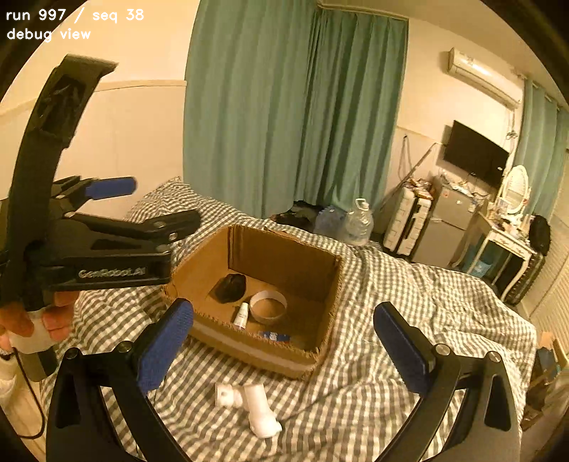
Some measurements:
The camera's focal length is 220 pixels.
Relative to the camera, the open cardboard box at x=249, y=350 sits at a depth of 305 millimetres.
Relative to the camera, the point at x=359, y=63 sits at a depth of 1612 millimetres.
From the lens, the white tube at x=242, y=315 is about 445 millimetres away.
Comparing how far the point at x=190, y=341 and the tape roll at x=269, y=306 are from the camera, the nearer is the point at x=190, y=341.
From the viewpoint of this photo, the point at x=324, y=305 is 488 millimetres away.
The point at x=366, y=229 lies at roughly 1740 millimetres from the camera.
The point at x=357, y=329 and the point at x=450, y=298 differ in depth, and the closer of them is the point at x=357, y=329.
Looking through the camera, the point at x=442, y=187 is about 1483 millimetres away.
